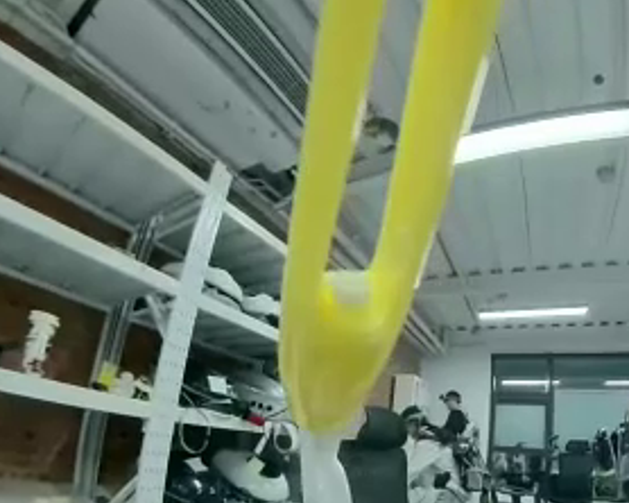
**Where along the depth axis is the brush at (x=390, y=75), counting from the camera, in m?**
1.96

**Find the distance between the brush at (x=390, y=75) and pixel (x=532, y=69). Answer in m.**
0.78

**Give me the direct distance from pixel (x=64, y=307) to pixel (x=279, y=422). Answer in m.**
1.12

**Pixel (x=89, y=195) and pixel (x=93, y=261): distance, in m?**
0.72

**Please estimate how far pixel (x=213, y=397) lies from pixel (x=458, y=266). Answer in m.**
3.10

